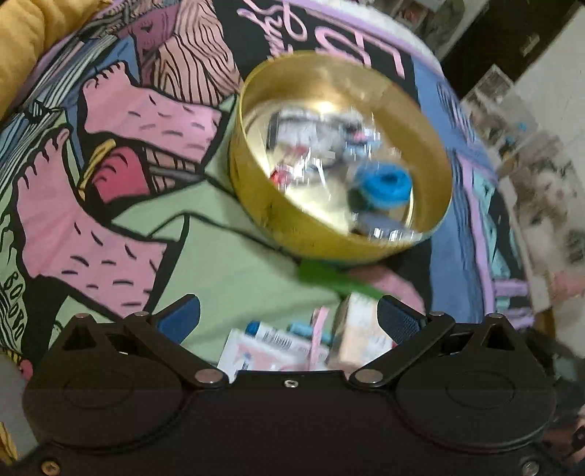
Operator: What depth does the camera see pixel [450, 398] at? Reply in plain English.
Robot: That's 46 mm.
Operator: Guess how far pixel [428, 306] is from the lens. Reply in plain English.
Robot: Depth: 300 mm.
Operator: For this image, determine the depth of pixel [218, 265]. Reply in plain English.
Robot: Depth: 245 mm.
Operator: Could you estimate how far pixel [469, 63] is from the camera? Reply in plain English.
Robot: That's 1820 mm.
